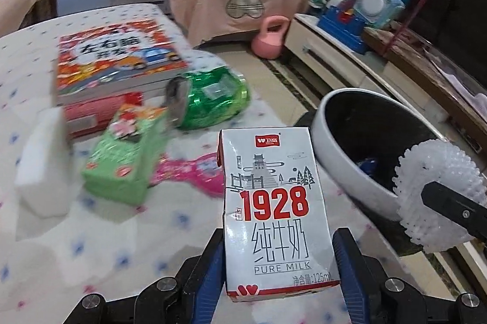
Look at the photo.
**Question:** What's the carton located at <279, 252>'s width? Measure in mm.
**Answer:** 44

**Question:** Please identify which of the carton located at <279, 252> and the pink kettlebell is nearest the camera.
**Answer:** carton

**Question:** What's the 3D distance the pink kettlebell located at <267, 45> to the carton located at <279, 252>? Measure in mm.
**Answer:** 1476

